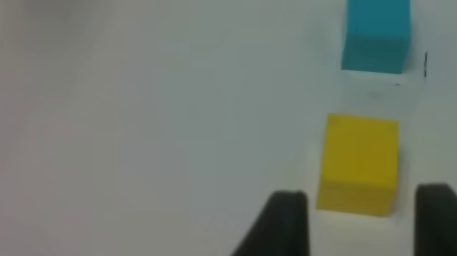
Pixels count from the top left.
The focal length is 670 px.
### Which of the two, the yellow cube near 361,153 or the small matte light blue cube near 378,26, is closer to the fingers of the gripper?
the yellow cube

